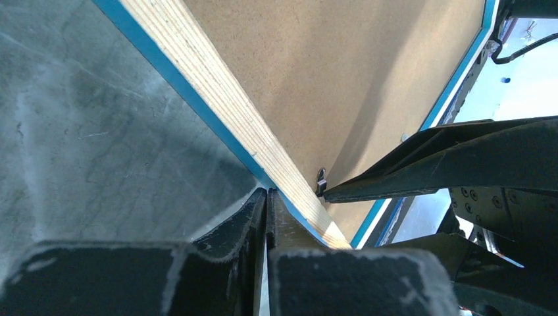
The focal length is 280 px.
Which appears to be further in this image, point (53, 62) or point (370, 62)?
point (370, 62)

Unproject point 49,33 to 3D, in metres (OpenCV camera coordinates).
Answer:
(-0.062, -0.034, 0.075)

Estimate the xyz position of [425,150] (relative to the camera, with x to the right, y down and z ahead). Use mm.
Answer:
(83, -5, 159)

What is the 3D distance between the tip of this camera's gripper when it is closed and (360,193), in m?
0.05

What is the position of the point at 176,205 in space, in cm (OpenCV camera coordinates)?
(-4.5, 2.0, 12.5)

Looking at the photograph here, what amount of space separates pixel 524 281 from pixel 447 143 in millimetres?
72

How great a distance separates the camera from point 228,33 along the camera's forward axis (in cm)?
10.3

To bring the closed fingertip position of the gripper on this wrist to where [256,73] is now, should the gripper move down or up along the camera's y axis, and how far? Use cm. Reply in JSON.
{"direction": "up", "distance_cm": 5.4}

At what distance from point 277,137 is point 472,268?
111 millimetres

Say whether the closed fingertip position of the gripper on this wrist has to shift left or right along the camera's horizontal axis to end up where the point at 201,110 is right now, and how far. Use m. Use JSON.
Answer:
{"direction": "left", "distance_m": 0.022}

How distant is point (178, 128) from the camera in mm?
113

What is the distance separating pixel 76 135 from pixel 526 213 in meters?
0.18

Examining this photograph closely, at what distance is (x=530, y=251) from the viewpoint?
0.420 feet

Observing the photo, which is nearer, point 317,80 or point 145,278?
point 145,278

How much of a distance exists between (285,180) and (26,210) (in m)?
0.10

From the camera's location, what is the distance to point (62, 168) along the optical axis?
8.8cm

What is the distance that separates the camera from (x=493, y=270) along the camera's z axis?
127mm

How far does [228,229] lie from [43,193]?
58mm

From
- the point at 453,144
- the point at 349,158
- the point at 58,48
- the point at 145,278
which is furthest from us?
the point at 349,158

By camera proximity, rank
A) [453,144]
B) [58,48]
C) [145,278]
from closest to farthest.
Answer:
[145,278], [58,48], [453,144]

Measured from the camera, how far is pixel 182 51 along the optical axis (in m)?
0.08

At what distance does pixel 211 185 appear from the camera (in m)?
0.14

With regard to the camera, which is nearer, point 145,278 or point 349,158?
point 145,278

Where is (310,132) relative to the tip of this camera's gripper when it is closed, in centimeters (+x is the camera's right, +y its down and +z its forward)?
(2.4, -3.3, 1.0)

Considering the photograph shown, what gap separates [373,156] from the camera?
0.23 metres

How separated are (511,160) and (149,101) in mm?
132

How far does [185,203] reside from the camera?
0.420ft
